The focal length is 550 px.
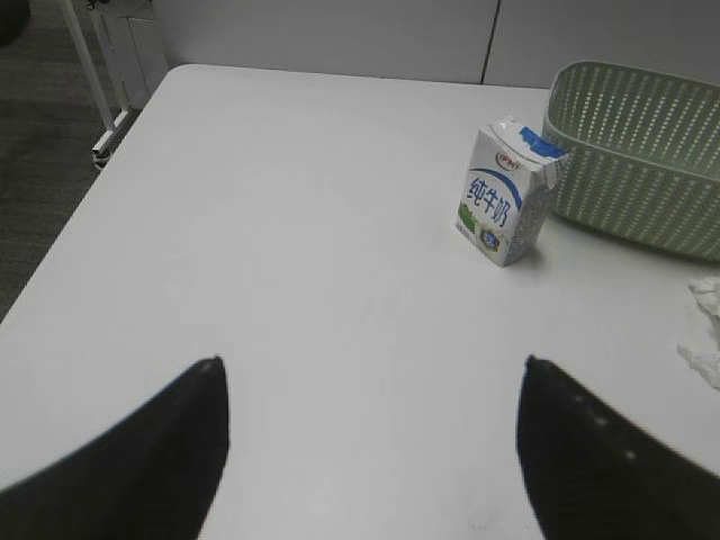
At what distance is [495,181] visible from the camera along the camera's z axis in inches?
17.69

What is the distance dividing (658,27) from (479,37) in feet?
0.679

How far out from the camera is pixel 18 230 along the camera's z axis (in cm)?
140.9

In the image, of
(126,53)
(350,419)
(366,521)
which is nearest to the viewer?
(366,521)

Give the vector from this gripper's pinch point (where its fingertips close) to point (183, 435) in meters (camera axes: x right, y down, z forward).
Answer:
(-0.033, -0.002, -0.026)

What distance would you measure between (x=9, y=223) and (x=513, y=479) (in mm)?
1487

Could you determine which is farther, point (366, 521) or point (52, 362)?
point (52, 362)

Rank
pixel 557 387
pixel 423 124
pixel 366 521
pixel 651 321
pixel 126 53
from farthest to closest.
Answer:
pixel 126 53 → pixel 423 124 → pixel 651 321 → pixel 366 521 → pixel 557 387

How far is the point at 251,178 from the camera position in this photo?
0.556m

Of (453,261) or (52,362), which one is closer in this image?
(52,362)

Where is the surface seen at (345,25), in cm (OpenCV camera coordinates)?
(-2.2, -27.8, 67.3)

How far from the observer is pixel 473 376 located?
1.327 feet

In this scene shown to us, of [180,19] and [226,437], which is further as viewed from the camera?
[180,19]

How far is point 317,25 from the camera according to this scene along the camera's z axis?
26.56 inches

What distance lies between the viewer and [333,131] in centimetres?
62.1

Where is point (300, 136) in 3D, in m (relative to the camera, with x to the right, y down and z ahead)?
(-0.069, -0.130, 0.610)

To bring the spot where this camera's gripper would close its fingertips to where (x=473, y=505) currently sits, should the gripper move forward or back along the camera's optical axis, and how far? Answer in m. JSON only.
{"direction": "forward", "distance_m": 0.220}

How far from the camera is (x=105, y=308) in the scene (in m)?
0.435

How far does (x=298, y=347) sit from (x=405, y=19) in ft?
1.447

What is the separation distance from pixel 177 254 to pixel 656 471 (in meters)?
0.450

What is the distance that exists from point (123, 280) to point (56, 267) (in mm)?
60

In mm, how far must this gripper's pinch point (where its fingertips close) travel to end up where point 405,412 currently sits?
274

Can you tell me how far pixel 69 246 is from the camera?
0.480 meters

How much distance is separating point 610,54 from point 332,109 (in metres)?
0.348

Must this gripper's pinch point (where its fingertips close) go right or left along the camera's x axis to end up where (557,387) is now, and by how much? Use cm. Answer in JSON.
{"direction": "right", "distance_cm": 3.4}

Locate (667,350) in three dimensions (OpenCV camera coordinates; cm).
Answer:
(23.3, 7.4, 42.7)

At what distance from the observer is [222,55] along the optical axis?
0.710 m
